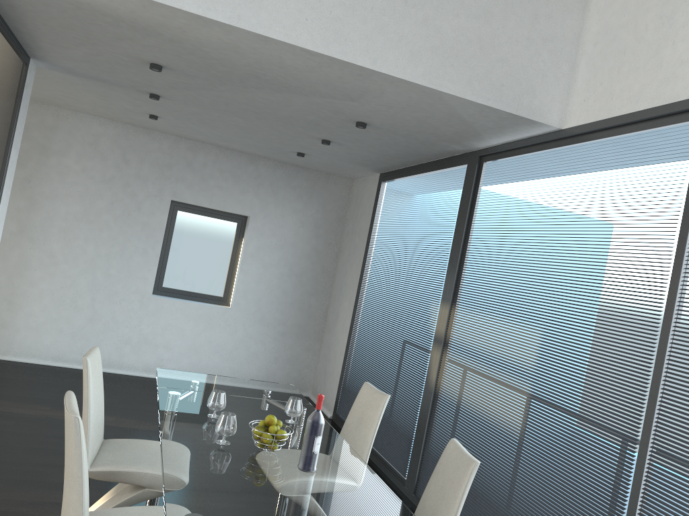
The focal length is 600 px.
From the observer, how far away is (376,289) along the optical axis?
5963mm

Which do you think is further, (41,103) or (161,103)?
(41,103)

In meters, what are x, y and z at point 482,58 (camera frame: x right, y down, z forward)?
(0.79, -1.14, 3.42)

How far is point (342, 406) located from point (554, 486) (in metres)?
3.30

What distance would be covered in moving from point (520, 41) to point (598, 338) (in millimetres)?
1764

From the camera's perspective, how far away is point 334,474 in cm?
256

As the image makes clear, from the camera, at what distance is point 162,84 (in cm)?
446

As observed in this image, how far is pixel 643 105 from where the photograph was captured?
119 inches

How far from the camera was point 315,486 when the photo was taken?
2.39 metres

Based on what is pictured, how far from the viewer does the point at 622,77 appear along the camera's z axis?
321cm

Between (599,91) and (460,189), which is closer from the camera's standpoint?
(599,91)

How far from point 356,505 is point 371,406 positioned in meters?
1.15

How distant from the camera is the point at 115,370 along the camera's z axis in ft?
21.5

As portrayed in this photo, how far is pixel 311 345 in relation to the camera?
7.25m

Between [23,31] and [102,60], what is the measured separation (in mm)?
499

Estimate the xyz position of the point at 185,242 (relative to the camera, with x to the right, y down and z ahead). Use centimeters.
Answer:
(-185, -18, 694)

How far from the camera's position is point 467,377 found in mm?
4125

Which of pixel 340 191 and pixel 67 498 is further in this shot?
pixel 340 191

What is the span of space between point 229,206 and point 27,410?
3005 mm

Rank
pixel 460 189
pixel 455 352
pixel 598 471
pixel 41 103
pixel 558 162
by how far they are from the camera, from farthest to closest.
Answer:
pixel 41 103 > pixel 460 189 > pixel 455 352 > pixel 558 162 > pixel 598 471

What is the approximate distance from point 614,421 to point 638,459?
0.21m

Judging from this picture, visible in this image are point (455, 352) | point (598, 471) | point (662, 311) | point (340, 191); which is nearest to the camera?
point (662, 311)

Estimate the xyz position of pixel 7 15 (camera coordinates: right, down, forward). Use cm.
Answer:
(-199, -144, 353)
